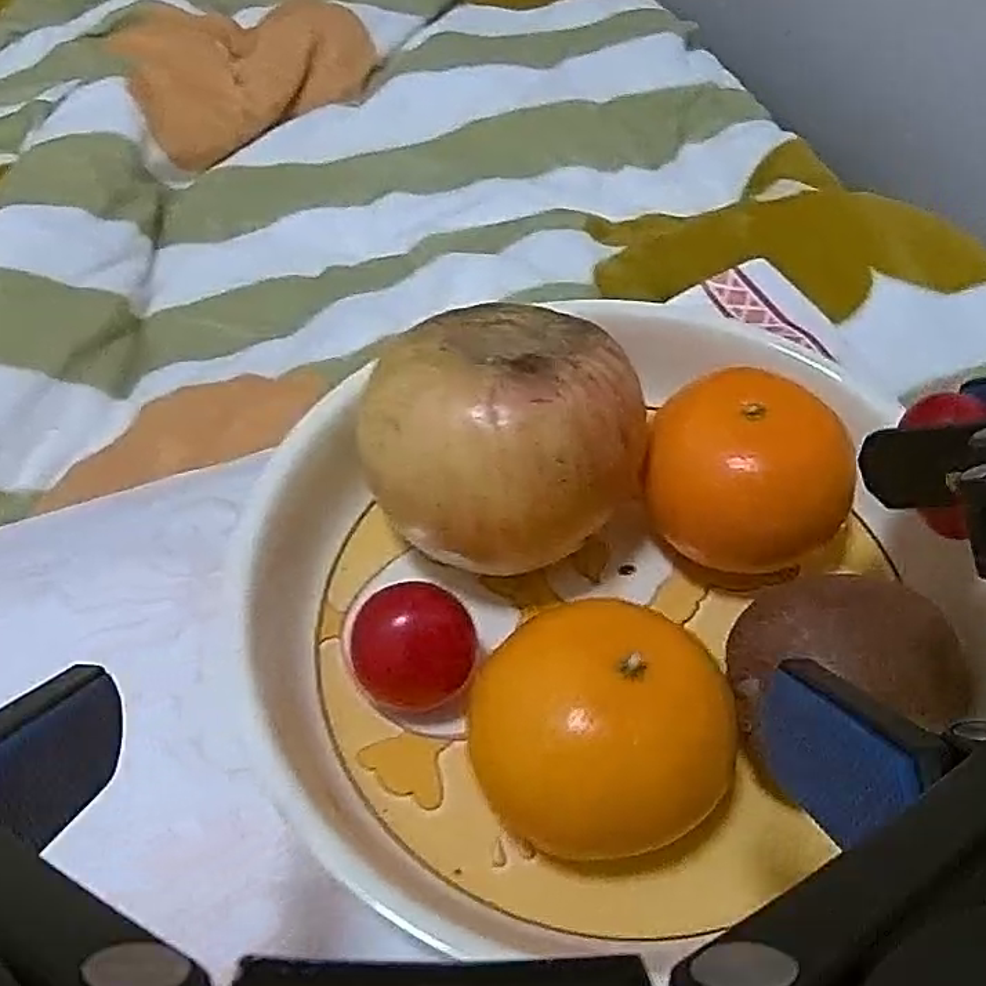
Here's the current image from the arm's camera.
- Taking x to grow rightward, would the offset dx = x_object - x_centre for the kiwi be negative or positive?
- Positive
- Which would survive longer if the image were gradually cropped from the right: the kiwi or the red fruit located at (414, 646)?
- The red fruit
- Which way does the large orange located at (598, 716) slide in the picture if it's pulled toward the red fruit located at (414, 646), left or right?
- Left
